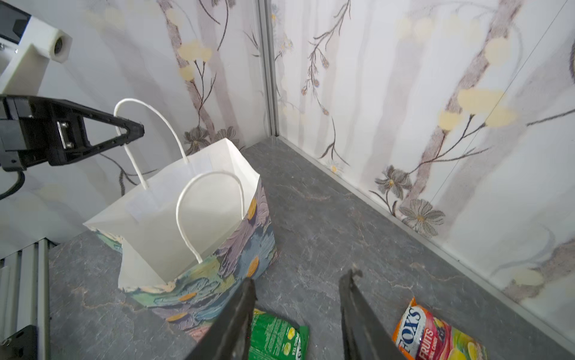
A horizontal scan of the image sees the orange pouch at (x=426, y=339) before the green snack pouch at (x=278, y=339). At which edge, right or left, does the scan finish? left
Splitting the image with a vertical line between the orange pouch at (x=426, y=339) and the green snack pouch at (x=278, y=339), is the green snack pouch at (x=278, y=339) in the left or right part? left
